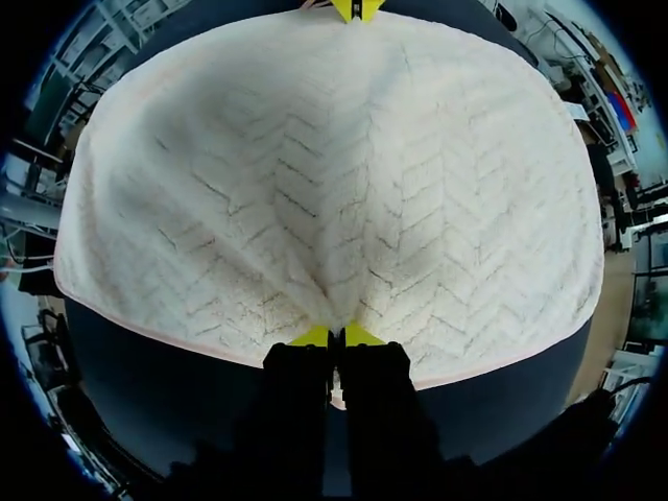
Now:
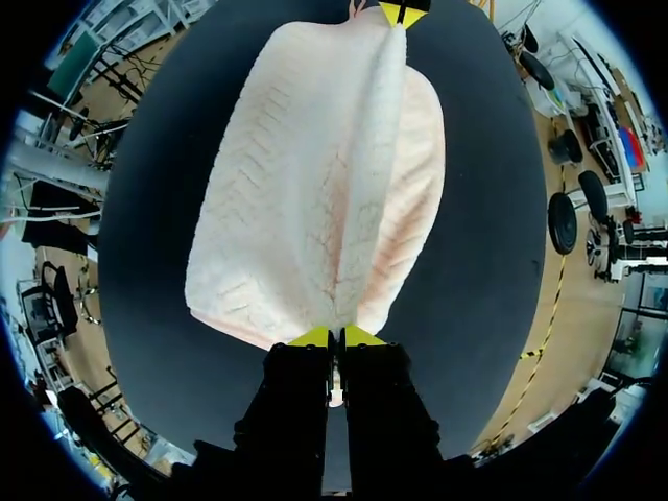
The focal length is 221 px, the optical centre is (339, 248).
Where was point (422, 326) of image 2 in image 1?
[481, 395]
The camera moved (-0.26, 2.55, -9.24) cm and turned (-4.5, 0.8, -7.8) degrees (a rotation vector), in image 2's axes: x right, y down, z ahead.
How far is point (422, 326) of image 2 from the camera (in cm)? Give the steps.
In image 1: (481, 395)
Lens distortion: too large to triangulate
Depth by eye ≈ 20.4 cm
